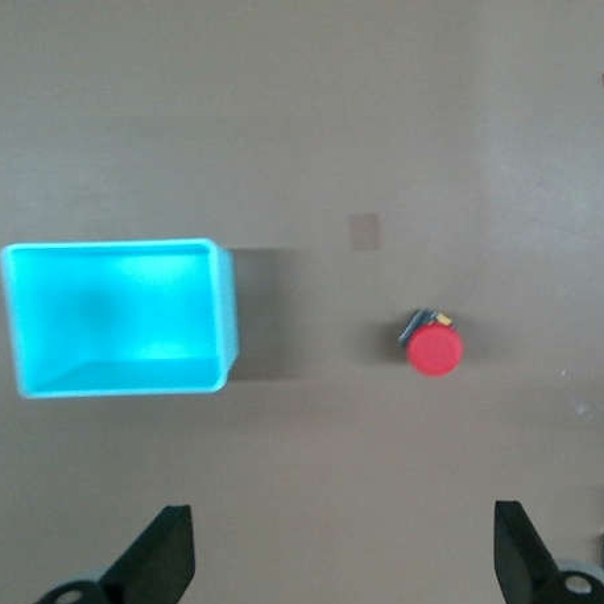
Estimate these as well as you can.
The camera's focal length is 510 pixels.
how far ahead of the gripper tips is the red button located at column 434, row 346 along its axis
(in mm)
201 mm
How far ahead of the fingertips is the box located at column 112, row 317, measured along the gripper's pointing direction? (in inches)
10.5 in
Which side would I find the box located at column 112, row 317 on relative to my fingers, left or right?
left
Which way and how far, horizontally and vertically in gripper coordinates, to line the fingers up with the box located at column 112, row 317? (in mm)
left 213 mm and up 43 mm
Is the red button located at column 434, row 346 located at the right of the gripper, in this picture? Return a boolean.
true
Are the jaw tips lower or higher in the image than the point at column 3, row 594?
higher
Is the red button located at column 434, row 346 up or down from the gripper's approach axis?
up
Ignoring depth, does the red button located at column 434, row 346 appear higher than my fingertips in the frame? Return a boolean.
true
